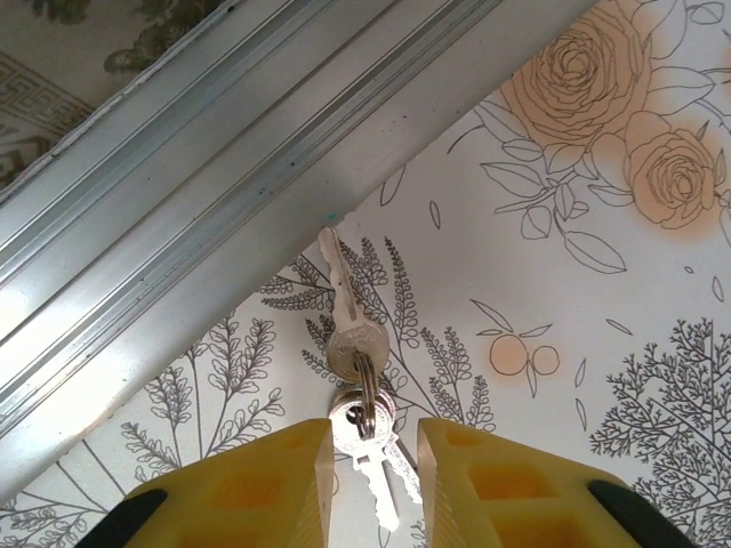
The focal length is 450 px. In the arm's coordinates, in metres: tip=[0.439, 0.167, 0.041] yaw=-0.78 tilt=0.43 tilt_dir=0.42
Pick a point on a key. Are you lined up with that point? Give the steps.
Key: at (359, 333)
Going straight down, the gripper lands at: (365, 407)
Offset right in the image ≈ -0.001 m
Offset up in the image ≈ 0.018 m
Image right, in the arm's axes = (cos(yaw), sin(yaw)) = (cos(-0.78), sin(-0.78)) = (0.711, -0.703)
Image up, in the arm's axes = (-sin(yaw), cos(yaw)) = (0.703, 0.711)
Move = offset right × image right + offset up × image up = -0.001 × (0.711, -0.703) + 0.018 × (0.703, 0.711) = (0.012, 0.014) m
Target = tip + move = (0.439, 0.167) + (0.012, 0.014) = (0.451, 0.181) m
Distance to move = √(0.012² + 0.014²) = 0.018 m
Lined up (within 0.02 m)? 0.018 < 0.02, so yes
